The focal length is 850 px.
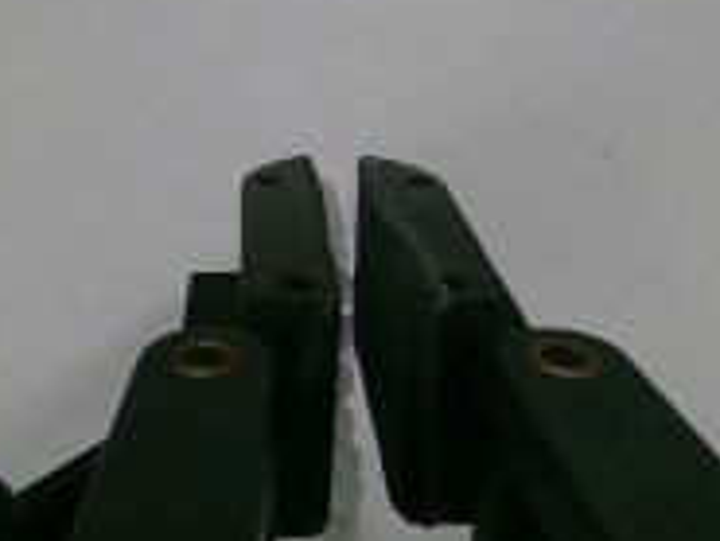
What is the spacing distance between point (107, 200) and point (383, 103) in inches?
2.75

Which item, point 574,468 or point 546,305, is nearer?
point 574,468

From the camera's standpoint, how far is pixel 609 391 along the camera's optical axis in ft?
0.24

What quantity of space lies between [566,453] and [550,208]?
0.425ft

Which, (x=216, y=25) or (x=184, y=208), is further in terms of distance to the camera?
(x=216, y=25)

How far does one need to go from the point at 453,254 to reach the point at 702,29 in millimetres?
147

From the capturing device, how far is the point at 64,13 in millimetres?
219

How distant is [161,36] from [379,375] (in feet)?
0.48

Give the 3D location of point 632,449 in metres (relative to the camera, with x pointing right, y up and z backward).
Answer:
(0.020, -0.013, -0.066)

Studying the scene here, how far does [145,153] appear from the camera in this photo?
200 mm

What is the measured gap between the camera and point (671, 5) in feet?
0.69

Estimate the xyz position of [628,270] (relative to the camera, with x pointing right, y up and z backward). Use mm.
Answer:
(55, 0, -182)

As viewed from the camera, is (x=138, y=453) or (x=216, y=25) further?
(x=216, y=25)

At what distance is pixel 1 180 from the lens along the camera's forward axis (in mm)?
199

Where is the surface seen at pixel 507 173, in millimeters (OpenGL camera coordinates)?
(33, 22, -193)

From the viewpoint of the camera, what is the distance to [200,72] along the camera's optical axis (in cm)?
20.9

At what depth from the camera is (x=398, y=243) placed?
3.69 inches

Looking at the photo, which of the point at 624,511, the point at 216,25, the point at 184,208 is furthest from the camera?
the point at 216,25

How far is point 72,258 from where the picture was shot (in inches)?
7.46

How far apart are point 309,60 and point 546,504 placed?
0.527 ft

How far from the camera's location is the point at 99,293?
18.6 cm

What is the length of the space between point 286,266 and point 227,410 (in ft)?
0.08

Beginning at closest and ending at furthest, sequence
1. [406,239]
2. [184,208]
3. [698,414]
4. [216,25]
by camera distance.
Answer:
[406,239] < [698,414] < [184,208] < [216,25]
